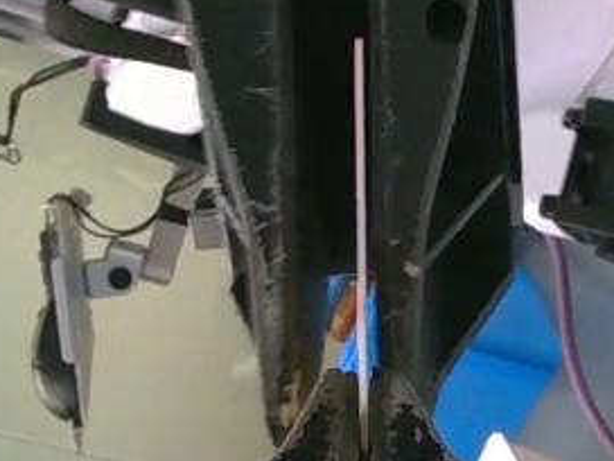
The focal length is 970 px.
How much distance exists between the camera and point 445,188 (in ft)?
0.645

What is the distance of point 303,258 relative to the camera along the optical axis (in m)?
0.176

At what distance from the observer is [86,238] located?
0.962 metres

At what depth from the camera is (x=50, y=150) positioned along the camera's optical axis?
0.966m

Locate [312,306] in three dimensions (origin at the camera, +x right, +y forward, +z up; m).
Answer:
(0.001, 0.181, -0.014)

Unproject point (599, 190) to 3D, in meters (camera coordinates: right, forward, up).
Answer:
(0.147, 0.480, 0.020)

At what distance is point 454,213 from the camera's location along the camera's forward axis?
0.642 ft

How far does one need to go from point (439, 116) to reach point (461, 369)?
0.576m

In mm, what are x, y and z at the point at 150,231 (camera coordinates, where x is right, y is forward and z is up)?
(-151, 961, -2)

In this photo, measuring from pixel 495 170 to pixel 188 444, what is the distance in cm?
151.9

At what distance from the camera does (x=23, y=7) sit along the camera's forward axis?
32.30 inches

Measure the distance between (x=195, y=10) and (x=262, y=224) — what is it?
1.79 inches

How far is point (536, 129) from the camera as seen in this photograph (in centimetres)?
50.7

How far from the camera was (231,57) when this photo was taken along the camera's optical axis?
0.604 feet

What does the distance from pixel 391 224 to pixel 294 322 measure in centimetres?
2.4

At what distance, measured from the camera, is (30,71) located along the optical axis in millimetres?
867
